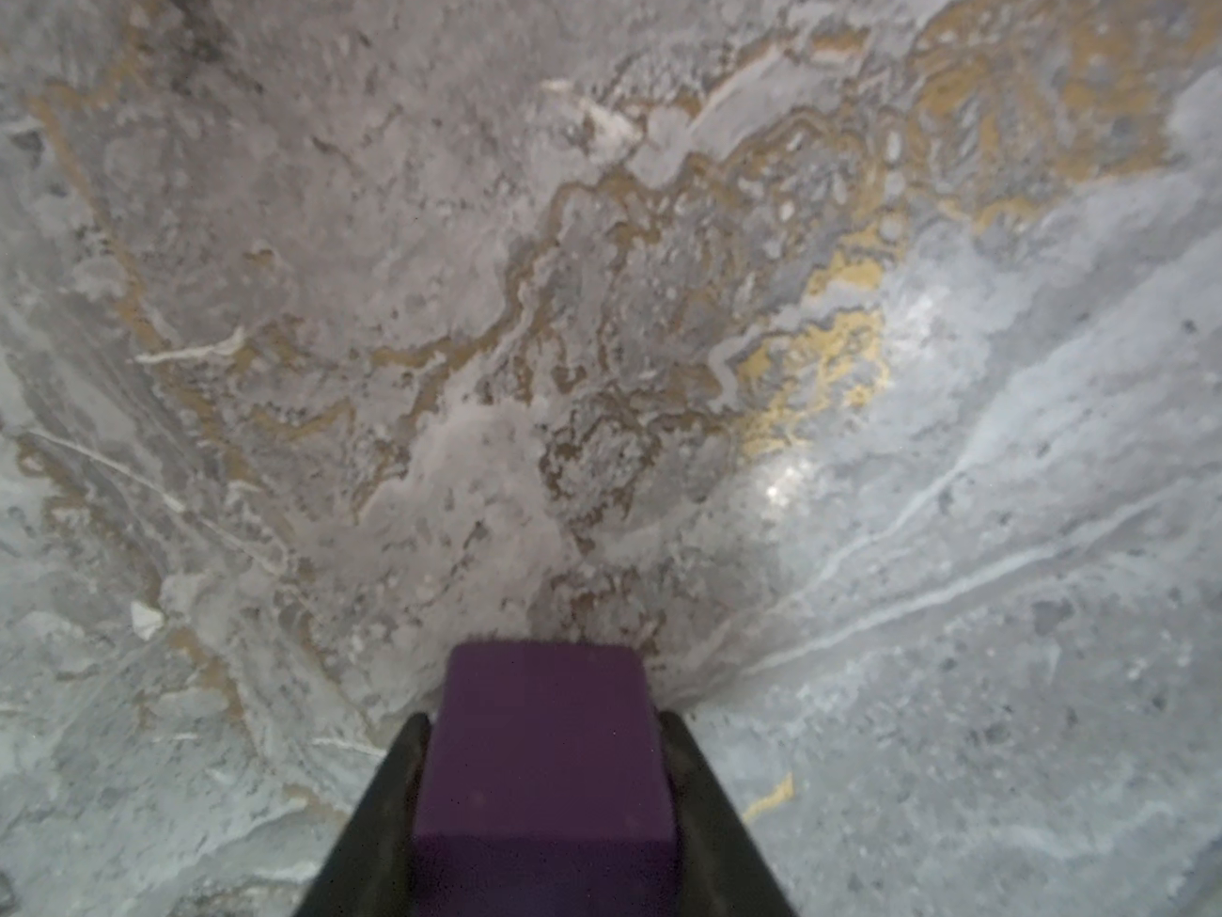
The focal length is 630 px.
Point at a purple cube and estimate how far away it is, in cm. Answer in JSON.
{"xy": [543, 870], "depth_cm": 7.0}
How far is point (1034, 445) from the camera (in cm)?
8.4
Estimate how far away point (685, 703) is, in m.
0.098
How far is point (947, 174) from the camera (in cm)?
7.6
